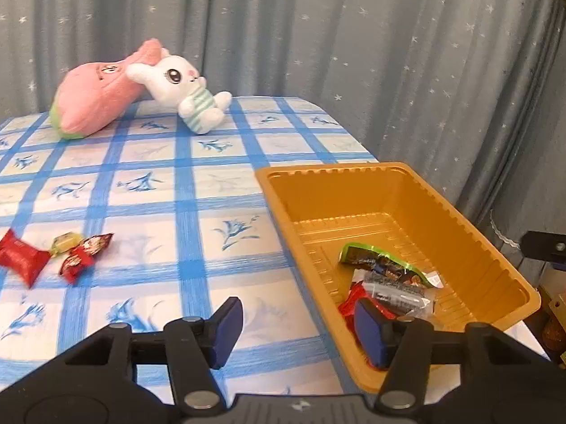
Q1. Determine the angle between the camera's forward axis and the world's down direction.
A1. 54 deg

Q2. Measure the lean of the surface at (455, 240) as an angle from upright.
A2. 16 deg

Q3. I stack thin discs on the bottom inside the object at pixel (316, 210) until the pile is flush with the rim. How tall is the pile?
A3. 6.6 centimetres

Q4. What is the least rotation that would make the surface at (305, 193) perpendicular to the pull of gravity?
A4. 74 deg

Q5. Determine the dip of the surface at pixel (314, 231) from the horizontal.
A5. 1 deg

